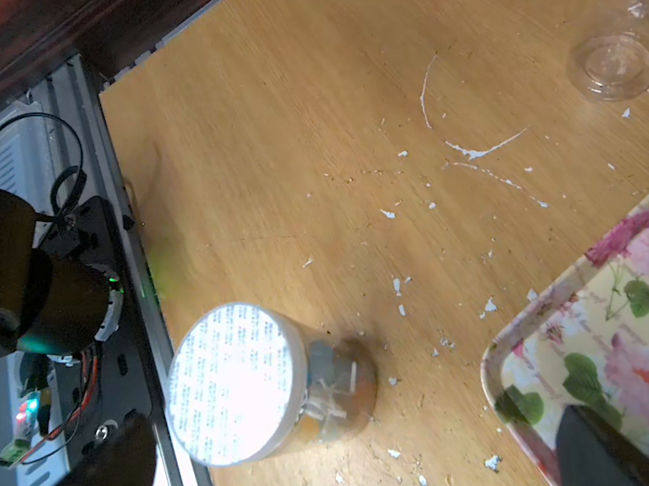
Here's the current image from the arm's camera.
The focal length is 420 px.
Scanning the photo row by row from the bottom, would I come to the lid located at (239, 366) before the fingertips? No
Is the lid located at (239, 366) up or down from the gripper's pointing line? Down
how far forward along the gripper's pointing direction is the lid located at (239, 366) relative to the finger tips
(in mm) 52 mm
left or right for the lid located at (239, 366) Left
